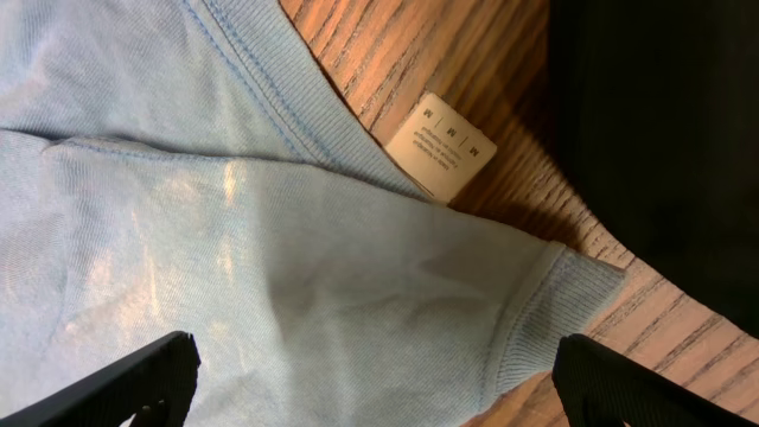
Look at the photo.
Q1. teleop here, will the white label fit between the pads at 1 centimetre open?
(A) Yes
(B) No
A1. (B)

Q2. Could you estimate how far the cloth near (238, 230) is from the camera?
(A) 7.8 centimetres
(B) 4.6 centimetres
(C) 13.3 centimetres
A2. (C)

Q3. From this vantage point, how far off is the white label?
(A) 11.4 centimetres
(B) 20.6 centimetres
A3. (A)

